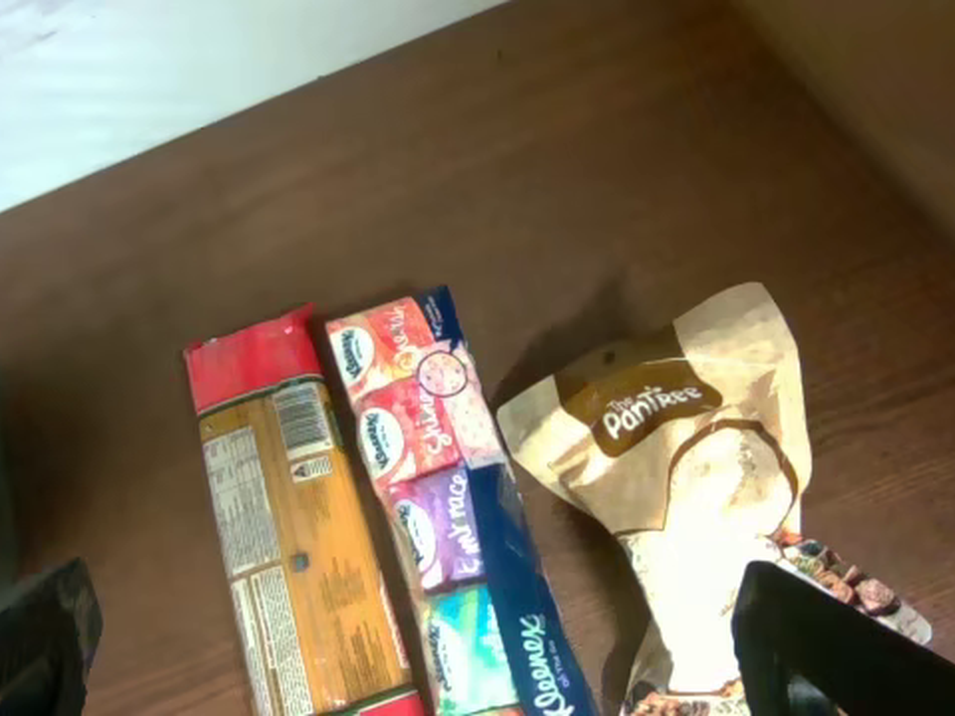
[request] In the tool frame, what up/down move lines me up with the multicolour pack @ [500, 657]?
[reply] 0.165 metres down
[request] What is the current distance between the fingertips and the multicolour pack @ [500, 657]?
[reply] 0.212 metres
